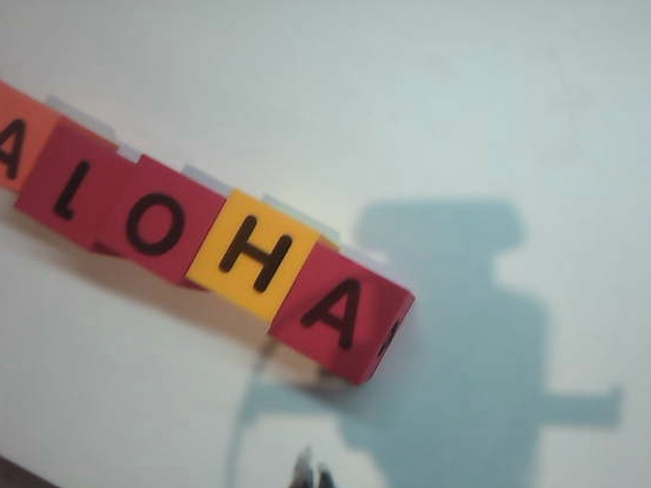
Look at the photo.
Assuming x increases rightward, does the orange block near (20,127) have a smaller x-coordinate than the image's centre pixel?
Answer: yes
If I poke the left side of the crimson block near (164,212), as seen in the image, does it move closer to the orange block near (20,127)?
Answer: no
If someone blew on the crimson block near (164,212) from the side facing the middle of the photo, which way would it drift in the image, left or right?
Answer: left
